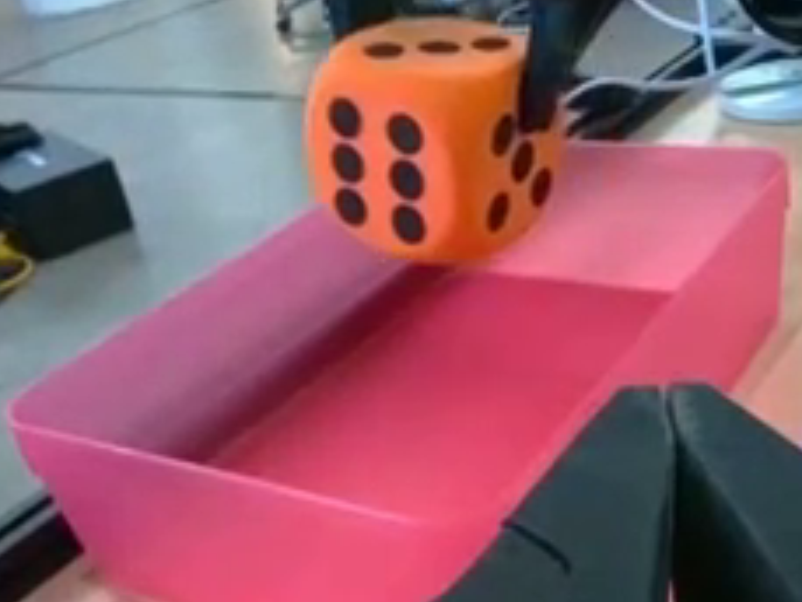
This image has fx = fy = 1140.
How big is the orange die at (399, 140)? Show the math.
Physical size ≈ 9.9 cm
Edge pixels: (306, 140), (565, 140)
Size in pixels = 565 − 306 = 259 px
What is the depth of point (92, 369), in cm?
38.6
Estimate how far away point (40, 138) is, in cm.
344.9
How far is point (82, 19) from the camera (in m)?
5.712
